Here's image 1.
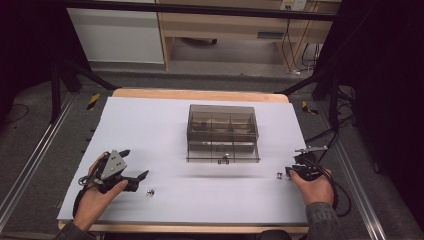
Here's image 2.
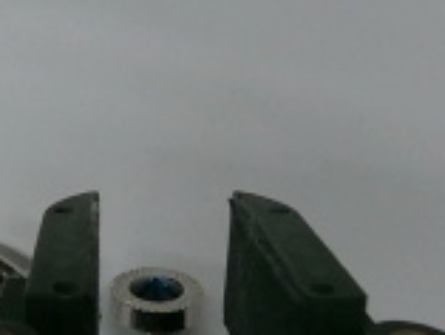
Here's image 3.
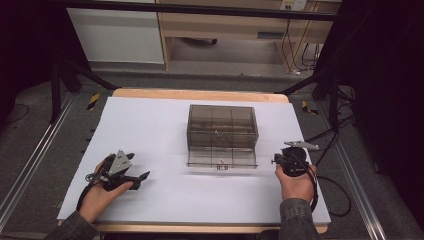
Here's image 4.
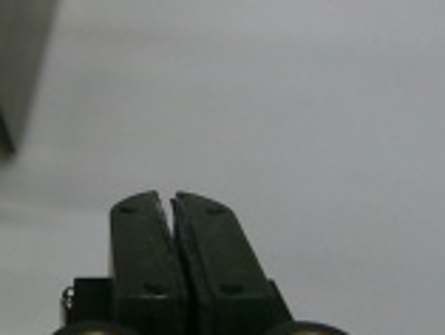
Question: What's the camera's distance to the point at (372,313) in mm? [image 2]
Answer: 138

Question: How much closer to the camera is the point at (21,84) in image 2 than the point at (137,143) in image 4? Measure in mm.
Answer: 67

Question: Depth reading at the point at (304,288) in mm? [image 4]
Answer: 187

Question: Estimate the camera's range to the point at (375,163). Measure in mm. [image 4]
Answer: 212

